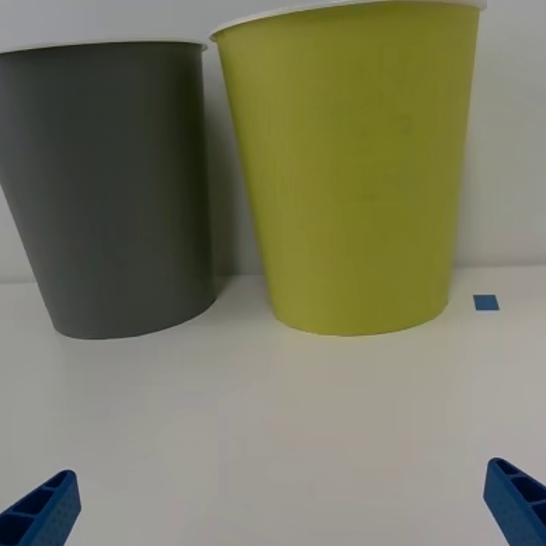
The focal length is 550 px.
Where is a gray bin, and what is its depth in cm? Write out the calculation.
Pixel: (105, 181)
Endpoints: (79, 43), (93, 338)
Size in the image = sqrt((93 - 79)^2 + (338 - 43)^2) = 295 px
True size: about 23.2 cm
Depth = focal length * true size / size in the image = 550 * 23.2 / 295 = 43.3 cm
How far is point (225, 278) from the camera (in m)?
0.615
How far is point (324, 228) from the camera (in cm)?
40.4
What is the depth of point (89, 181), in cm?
41.8
